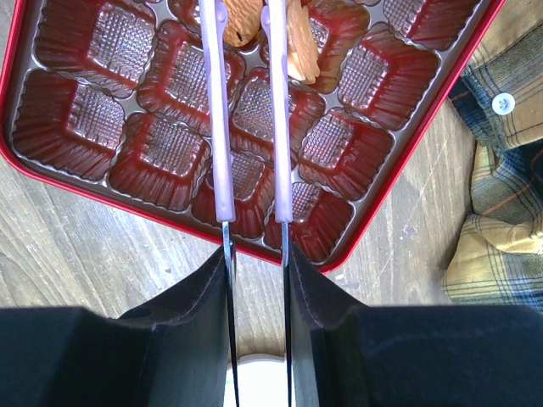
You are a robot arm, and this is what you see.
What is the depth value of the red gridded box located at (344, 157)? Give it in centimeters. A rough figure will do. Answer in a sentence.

The depth of the red gridded box located at (344, 157) is 22cm.

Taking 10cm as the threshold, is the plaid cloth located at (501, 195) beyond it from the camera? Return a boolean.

True

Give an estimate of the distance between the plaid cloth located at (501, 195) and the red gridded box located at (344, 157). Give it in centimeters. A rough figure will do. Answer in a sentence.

Taking depth into account, the plaid cloth located at (501, 195) and the red gridded box located at (344, 157) are 12cm apart.

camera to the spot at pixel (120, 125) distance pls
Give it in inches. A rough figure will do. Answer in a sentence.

From the lens, the spot at pixel (120, 125) is about 8in away.

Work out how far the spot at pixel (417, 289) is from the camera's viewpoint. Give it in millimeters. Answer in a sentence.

The camera sees the spot at pixel (417, 289) at a depth of 284mm.

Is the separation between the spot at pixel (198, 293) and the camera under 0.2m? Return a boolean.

True

